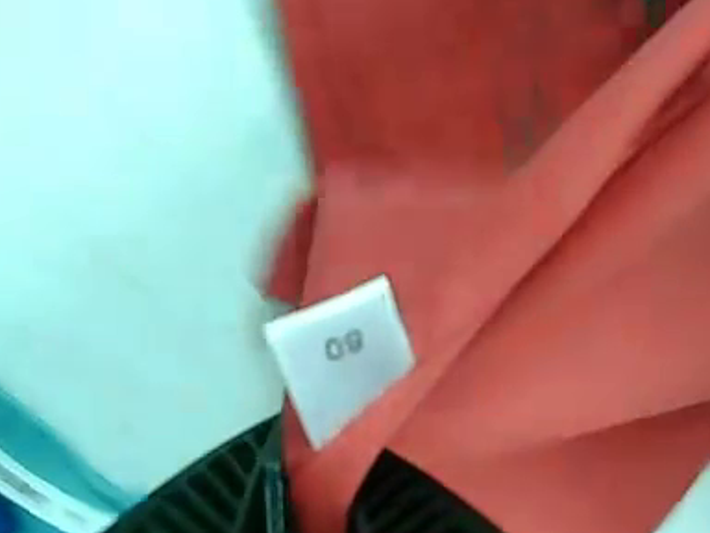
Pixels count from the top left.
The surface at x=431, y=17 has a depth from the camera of 21.2 cm.
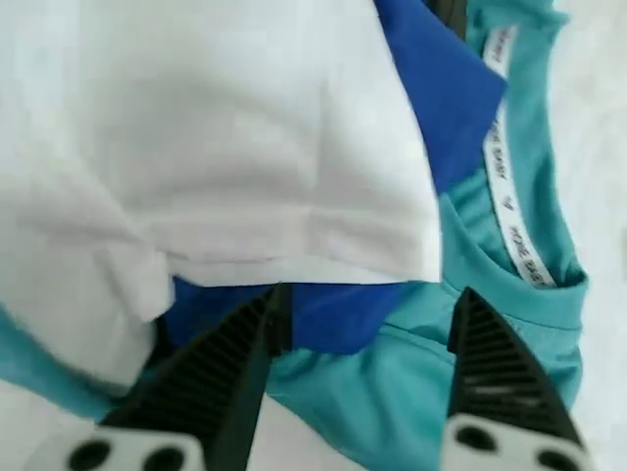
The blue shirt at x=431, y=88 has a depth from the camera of 15.1 cm.
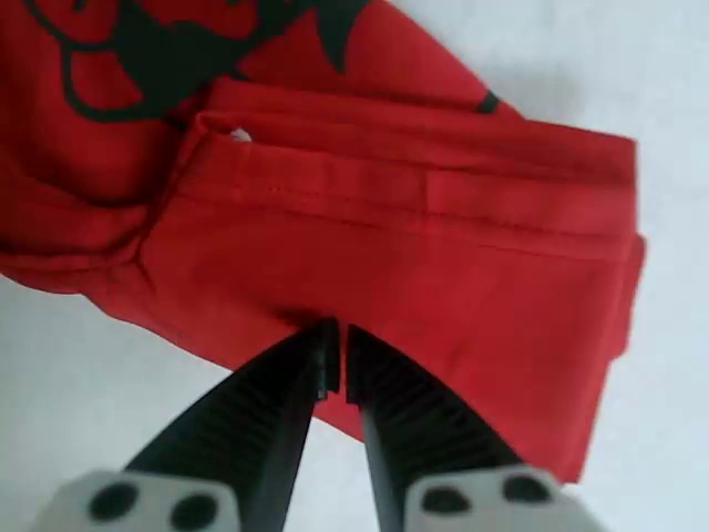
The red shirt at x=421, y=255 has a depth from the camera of 14.2 cm.
